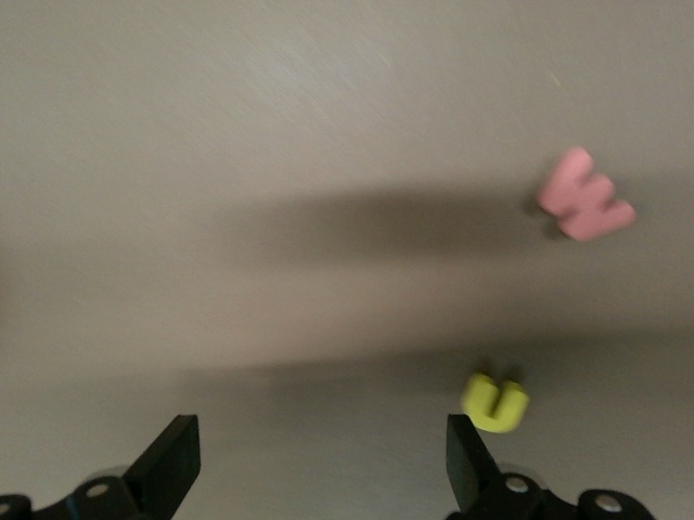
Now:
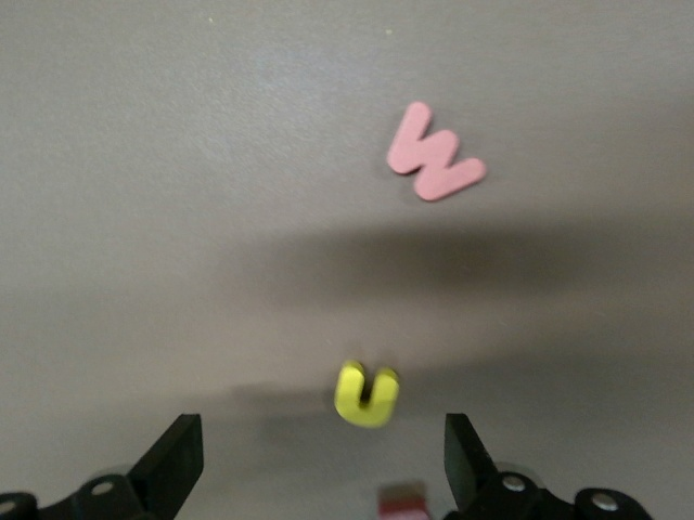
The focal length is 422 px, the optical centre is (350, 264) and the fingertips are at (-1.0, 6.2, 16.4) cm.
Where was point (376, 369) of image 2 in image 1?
[503, 383]
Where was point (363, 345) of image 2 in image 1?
[494, 360]
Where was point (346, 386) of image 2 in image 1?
[476, 396]
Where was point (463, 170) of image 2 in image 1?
[615, 215]
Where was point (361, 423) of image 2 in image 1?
[486, 427]
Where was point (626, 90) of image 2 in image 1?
out of view
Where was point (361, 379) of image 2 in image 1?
[493, 392]
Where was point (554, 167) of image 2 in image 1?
out of view
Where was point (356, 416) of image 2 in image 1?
[482, 421]
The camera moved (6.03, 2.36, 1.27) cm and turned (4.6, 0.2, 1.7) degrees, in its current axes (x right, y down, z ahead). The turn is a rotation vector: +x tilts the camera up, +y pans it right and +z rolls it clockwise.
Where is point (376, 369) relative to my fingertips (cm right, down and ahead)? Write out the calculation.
Match in image 1: (503, 383)
Lens distortion: small
With the camera's turn undone = (503, 383) rotated by (-4.6, -0.2, -1.7) degrees = (509, 416)
Disparity in x = 509 - 376 = 133 px
Pixels from centre = 509 - 350 = 159 px
Depth = (focal length · move right - pixels from centre · move ahead) / disparity = (422 · 6.03 - 159 · 1.27) / 133 = (2544.66 - 201.93) / 133 = 2342.73 / 133 = 17.6 cm
Right of the camera = (x - centre x) · depth / focal length = (376 - 350) · 17.6 / 422 = 1.1 cm
Down from the camera = (y - centre y) · depth / focal length = (369 - 264) · 17.6 / 422 = 4.4 cm
From the fingertips = (right, down, depth) - fingertips = (1.1, 4.4, 17.6) - (-1.0, 6.2, 16.4) = (2.1, -1.8, 1.2) cm
If I closed now, would that point be between the fingertips? maybe
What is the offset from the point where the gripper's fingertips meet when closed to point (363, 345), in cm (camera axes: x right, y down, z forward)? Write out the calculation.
Match in image 1: (494, 360)
Lens distortion: small
With the camera's turn undone = (494, 360) rotated by (-4.6, -0.2, -1.7) degrees = (499, 392)
Disparity in x = 499 - 363 = 136 px
Pixels from centre = 499 - 350 = 149 px
Depth = (focal length · move right - pixels from centre · move ahead) / disparity = (422 · 6.03 - 149 · 1.27) / 136 = (2544.66 - 189.23) / 136 = 2355.43 / 136 = 17.3 cm
Right of the camera = (x - centre x) · depth / focal length = (363 - 350) · 17.3 / 422 = 0.5 cm
Down from the camera = (y - centre y) · depth / focal length = (345 - 264) · 17.3 / 422 = 3.3 cm
From the fingertips = (right, down, depth) - fingertips = (0.5, 3.3, 17.3) - (-1.0, 6.2, 16.4) = (1.5, -2.9, 0.9) cm
If I closed now, would that point be between the fingertips? no
